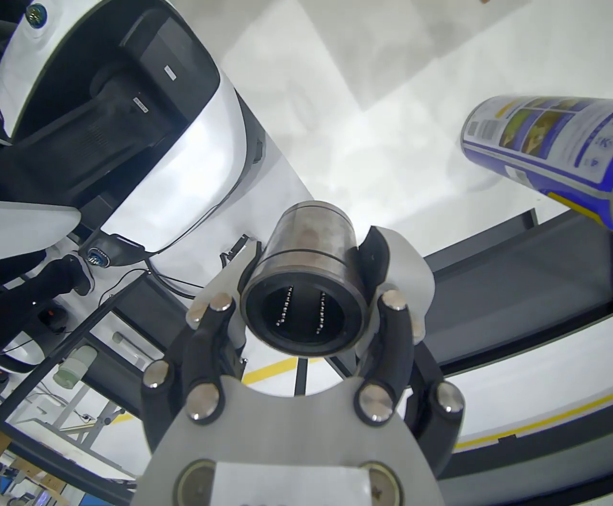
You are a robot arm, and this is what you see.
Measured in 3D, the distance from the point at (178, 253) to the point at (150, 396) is 1105mm.
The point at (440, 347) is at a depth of 638mm.
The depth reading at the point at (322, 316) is 106mm.
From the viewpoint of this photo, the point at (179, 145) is 499mm away.
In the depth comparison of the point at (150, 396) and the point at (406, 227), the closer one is the point at (150, 396).
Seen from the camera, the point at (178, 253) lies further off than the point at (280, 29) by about 867mm.
